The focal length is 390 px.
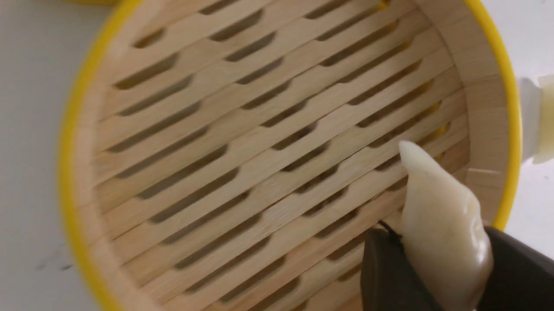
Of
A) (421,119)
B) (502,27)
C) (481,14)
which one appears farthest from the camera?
(502,27)

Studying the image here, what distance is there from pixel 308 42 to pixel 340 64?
0.89 inches

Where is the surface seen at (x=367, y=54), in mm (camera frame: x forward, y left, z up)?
(232, -52, 63)

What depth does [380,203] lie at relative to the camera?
0.231 meters

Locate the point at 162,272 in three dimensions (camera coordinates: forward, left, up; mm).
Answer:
(203, 61, -58)

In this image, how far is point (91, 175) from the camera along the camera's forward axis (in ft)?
0.598

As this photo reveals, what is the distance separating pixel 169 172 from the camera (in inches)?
8.20

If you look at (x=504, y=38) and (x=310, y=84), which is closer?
(x=310, y=84)

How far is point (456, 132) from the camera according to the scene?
236 millimetres

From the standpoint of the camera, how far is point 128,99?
0.670 feet

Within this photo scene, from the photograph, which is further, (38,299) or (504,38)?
(504,38)

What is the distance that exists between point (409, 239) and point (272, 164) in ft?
0.359

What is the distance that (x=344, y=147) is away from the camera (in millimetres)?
226

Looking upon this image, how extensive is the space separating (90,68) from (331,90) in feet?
0.410

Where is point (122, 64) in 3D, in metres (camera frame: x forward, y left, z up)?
(0.194, 0.077, 0.048)

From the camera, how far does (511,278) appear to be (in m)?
0.093

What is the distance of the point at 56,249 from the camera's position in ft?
0.734

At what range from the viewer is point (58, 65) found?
0.226m

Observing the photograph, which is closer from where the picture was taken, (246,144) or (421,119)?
(246,144)

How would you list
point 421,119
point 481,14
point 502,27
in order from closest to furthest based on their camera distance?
point 481,14 < point 421,119 < point 502,27

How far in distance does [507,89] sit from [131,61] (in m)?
0.197

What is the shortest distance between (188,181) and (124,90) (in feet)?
0.186
